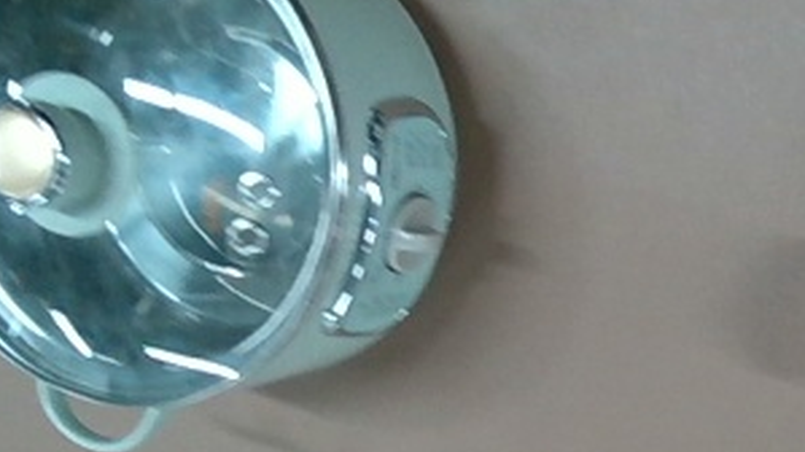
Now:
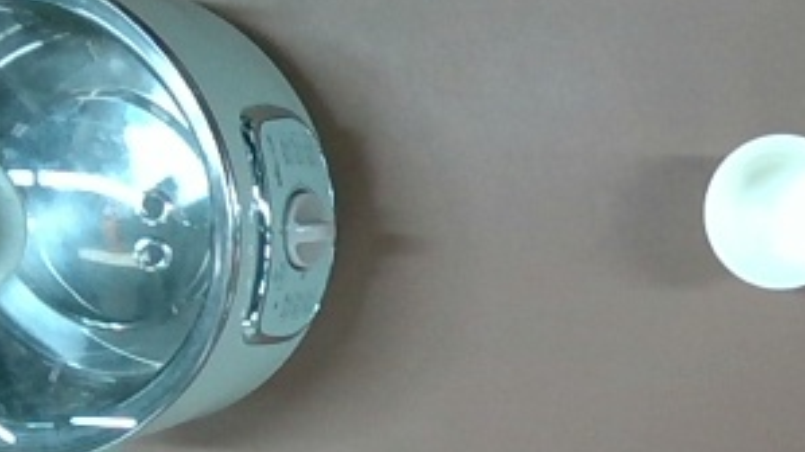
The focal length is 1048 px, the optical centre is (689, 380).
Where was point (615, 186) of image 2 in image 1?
[743, 256]
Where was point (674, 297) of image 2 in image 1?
[774, 385]
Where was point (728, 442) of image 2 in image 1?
out of view
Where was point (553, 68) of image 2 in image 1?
[711, 117]
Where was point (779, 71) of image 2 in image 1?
out of view
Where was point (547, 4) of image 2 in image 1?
[723, 48]
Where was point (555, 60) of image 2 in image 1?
[716, 109]
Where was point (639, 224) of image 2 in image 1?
[758, 301]
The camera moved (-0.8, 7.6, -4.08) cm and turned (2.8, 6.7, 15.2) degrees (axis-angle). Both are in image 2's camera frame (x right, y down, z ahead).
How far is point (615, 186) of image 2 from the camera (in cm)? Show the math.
Match in image 1: (743, 256)
Lens distortion: small
With the camera's turn undone = (743, 256) rotated by (-2.8, -6.7, -15.2) degrees = (594, 313)
Parallax in y = 313 - 186 = 127 px
Pixels from centre = 313 - 380 = -67 px
Depth = (focal length * move down - pixels from centre * move ahead) / parallax = (1048 * 7.6 - (-67) * (-4.08)) / 127 = (7964.8 - 273.36) / 127 = 7691.44 / 127 = 60.6 cm
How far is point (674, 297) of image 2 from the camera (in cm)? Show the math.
Match in image 1: (774, 385)
Lens distortion: small
With the camera's turn undone = (774, 385) rotated by (-2.8, -6.7, -15.2) degrees = (658, 429)
Parallax in y = 429 - 297 = 132 px
Pixels from centre = 429 - 380 = 49 px
Depth = (focal length * move down - pixels from centre * move ahead) / parallax = (1048 * 7.6 - 49 * (-4.08)) / 132 = (7964.8 - (-199.92)) / 132 = 8164.72 / 132 = 61.9 cm
